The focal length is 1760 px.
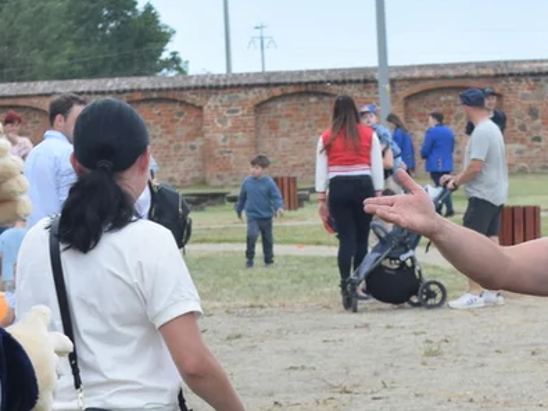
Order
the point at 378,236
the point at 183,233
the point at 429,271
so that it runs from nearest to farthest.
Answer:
the point at 183,233 → the point at 378,236 → the point at 429,271

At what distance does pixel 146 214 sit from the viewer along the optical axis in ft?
26.8

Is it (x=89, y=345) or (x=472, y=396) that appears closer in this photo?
(x=89, y=345)

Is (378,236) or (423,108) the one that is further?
(423,108)

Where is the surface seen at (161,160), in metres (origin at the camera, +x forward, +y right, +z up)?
(49.34, -3.13, 1.26)

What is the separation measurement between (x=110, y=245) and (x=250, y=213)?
17158mm

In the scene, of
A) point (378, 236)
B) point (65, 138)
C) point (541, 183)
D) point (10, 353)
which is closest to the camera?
point (10, 353)

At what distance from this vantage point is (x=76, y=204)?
4.47 metres

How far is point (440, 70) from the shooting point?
4821 cm

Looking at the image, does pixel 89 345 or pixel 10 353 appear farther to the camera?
pixel 89 345

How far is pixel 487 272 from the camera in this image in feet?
16.6

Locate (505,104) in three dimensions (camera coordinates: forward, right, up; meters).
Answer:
(48.18, 6.38, 2.77)

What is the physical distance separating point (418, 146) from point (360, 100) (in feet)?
7.05

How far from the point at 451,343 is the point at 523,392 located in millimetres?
2456

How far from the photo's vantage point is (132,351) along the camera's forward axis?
4457 mm

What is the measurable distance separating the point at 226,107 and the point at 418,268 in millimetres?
32440

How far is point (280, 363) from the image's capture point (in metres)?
13.0

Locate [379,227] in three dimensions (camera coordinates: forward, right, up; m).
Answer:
(16.21, 0.97, -0.20)

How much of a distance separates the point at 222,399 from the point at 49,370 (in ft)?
3.60

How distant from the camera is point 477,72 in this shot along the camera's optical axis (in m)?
48.3

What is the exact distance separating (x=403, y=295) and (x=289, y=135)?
1273 inches

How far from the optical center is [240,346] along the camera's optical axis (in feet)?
46.0

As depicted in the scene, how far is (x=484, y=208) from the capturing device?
15.6 m
